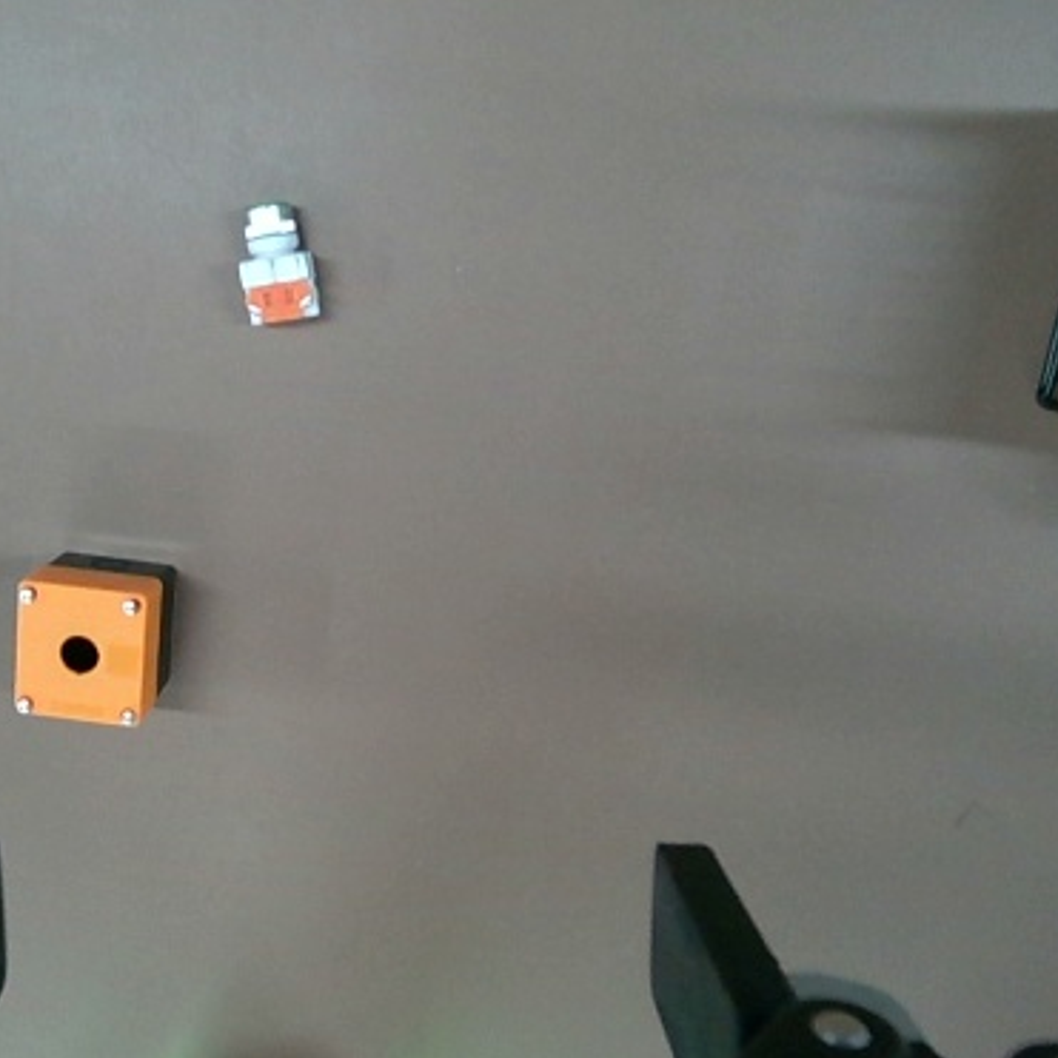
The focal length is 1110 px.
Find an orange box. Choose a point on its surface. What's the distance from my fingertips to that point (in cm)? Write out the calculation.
Where the fingertips would meet: pixel (327, 906), depth ≈ 16.4 cm
Orange box: pixel (92, 631), depth ≈ 59.9 cm
Ahead = object depth − fingertip depth = 59.9 − 16.4 = 43.5 cm
Right of the fingertips ≈ -15.5 cm
Down from the fingertips ≈ 1.5 cm
Total distance = √(ahead² + right² + down²) = √(43.5² + (-15.5)² + 1.5²) = 46.2 cm
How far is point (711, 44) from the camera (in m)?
0.580
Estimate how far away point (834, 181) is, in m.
0.589
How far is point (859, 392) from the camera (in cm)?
61.0
